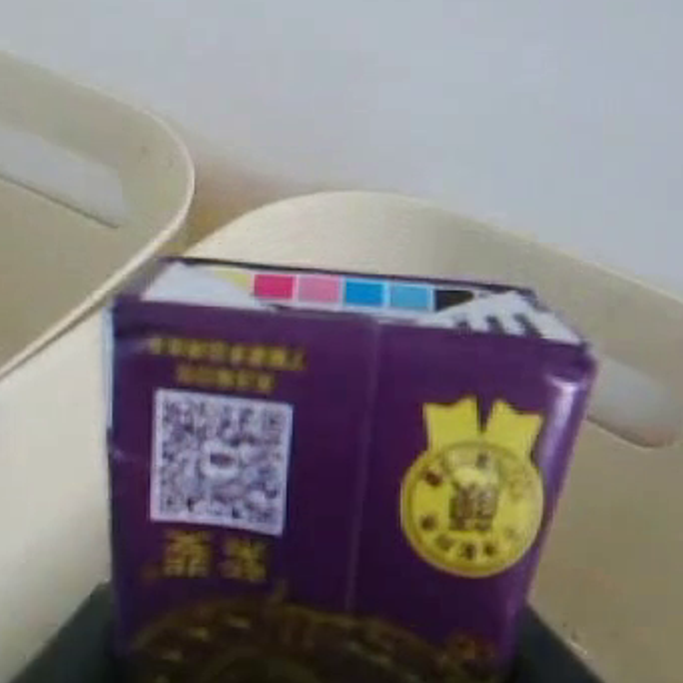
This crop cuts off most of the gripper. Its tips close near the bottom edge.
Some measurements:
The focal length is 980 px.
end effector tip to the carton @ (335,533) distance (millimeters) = 40
